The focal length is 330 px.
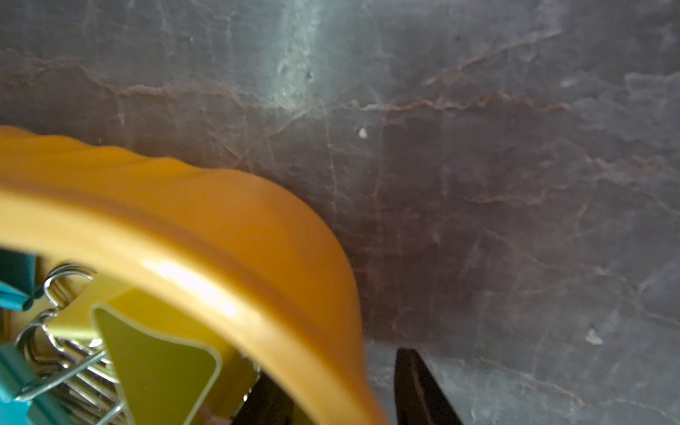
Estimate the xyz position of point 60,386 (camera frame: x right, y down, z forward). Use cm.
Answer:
(-8.7, 5.0, 10.5)

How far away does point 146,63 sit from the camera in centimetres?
9.4

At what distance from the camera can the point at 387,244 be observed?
10.4cm

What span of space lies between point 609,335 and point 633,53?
0.079 m

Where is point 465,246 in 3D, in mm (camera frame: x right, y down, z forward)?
(39, 9, 102)

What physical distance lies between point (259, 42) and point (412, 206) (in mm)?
63

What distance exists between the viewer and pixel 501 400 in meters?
0.117

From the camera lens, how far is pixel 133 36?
3.64 inches

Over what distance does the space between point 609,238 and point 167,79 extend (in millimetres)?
138

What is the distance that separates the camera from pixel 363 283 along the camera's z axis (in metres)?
0.109

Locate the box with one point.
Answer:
(183, 221)

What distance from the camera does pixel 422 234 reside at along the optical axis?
10.2 cm

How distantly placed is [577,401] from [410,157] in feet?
0.318

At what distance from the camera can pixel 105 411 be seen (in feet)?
0.347

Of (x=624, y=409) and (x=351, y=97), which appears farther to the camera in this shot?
(x=624, y=409)

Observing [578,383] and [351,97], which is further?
[578,383]

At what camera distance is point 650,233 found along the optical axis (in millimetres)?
95
